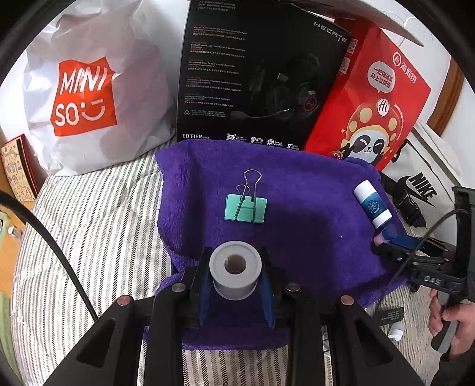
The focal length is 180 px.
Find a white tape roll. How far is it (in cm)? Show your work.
Location: (234, 263)
Endpoints: (212, 277), (261, 262)
Size in pixels = √((261 − 212)² + (277 − 262)²) = 51 px
Actual size ≈ 2.7 cm
Depth = focal length × actual size ÷ size in pixels = 180 × 2.7 ÷ 51 = 9.5 cm
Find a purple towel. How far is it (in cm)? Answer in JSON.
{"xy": [315, 232], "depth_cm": 20.1}
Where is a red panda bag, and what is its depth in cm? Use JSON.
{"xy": [380, 119], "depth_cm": 21.1}
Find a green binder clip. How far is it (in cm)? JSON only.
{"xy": [241, 207], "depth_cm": 18.5}
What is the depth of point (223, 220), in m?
0.188
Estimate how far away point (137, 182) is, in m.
0.204
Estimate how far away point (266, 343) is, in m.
0.115
